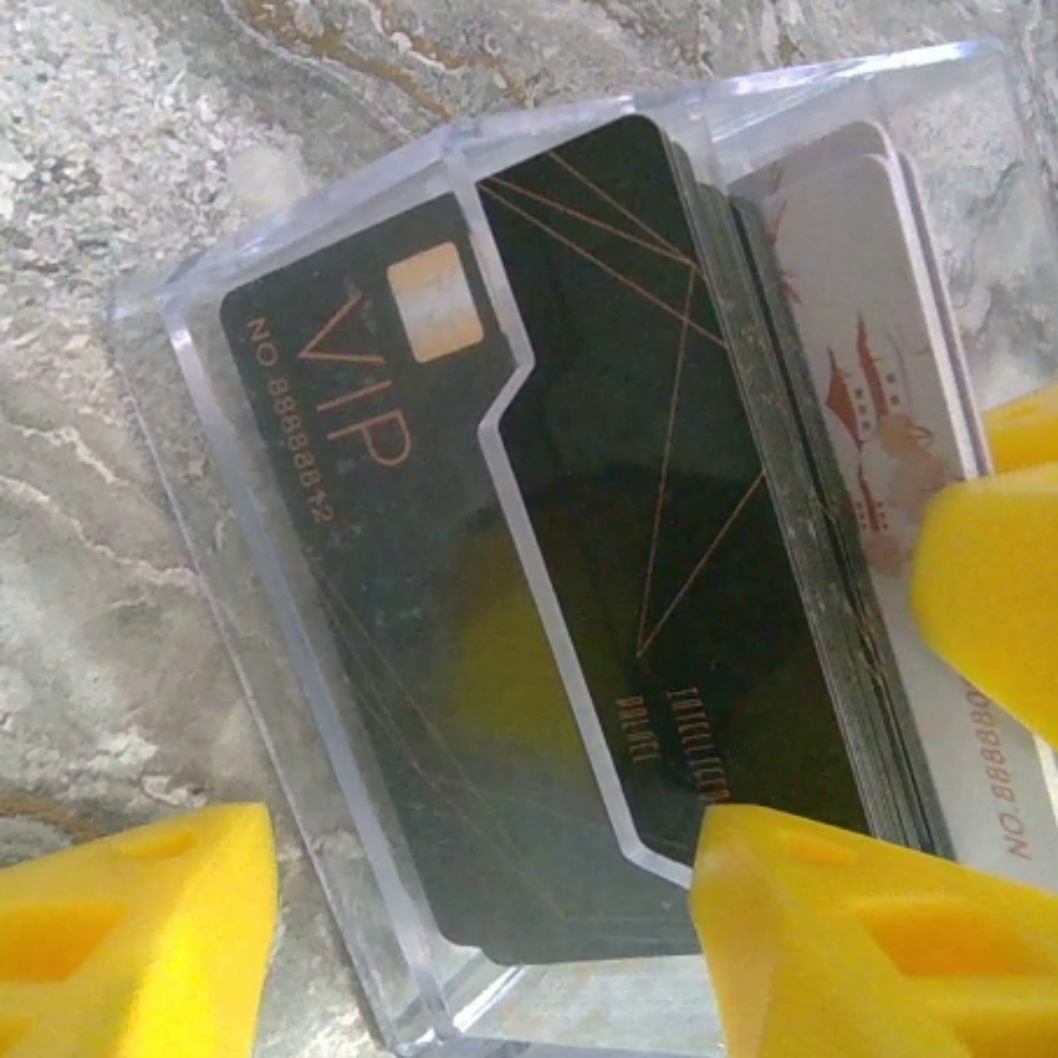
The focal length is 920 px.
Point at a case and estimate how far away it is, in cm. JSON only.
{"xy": [553, 436], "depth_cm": 9.5}
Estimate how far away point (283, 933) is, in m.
0.112
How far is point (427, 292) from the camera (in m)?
0.096
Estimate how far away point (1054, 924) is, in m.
0.065
